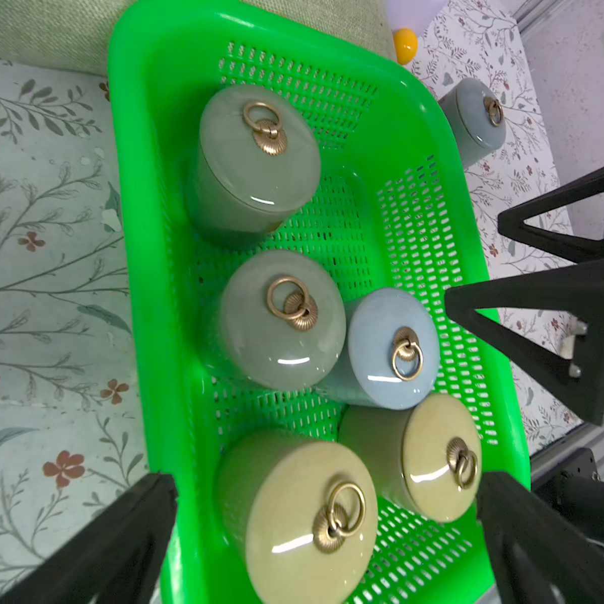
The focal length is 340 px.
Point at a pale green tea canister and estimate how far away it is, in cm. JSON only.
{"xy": [256, 170], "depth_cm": 19.3}
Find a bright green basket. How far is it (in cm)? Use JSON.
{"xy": [387, 223], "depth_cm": 35.1}
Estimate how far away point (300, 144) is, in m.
0.21
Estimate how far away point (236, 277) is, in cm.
18.7
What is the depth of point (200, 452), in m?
0.23
